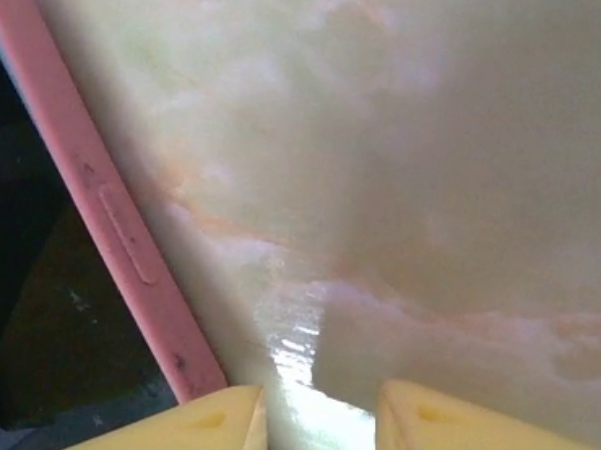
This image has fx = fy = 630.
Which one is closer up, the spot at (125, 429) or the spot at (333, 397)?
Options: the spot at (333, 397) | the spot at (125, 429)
the spot at (125, 429)
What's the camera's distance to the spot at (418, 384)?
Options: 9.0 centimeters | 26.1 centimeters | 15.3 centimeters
9.0 centimeters
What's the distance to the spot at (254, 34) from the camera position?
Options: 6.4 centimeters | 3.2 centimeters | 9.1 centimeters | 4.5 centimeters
9.1 centimeters
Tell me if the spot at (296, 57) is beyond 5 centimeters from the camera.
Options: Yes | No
Yes
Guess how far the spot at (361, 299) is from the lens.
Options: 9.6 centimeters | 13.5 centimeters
9.6 centimeters
